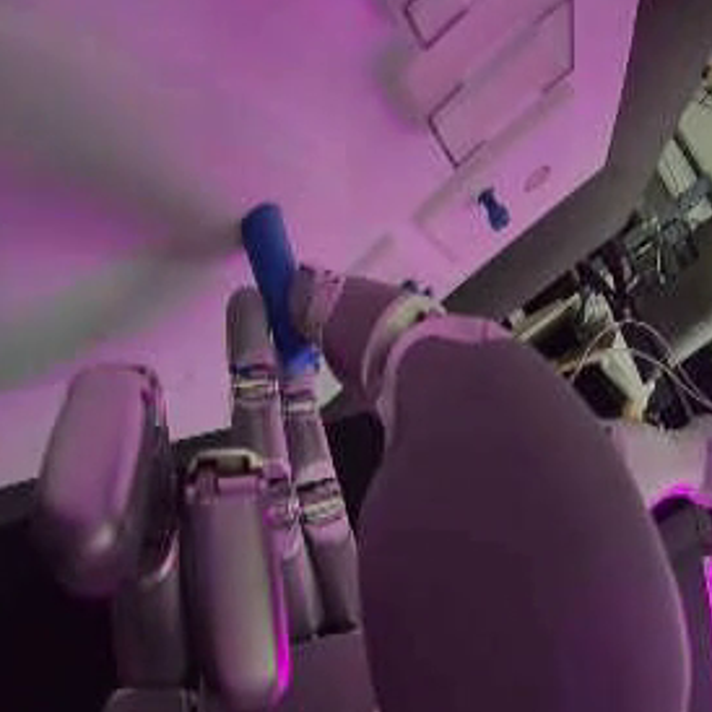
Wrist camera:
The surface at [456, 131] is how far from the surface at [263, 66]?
7.4 centimeters
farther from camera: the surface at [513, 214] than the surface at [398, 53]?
Yes
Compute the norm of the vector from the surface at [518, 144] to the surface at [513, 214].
8.7 centimeters
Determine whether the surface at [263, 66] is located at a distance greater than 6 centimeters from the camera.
Yes
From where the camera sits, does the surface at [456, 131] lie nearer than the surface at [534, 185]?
Yes
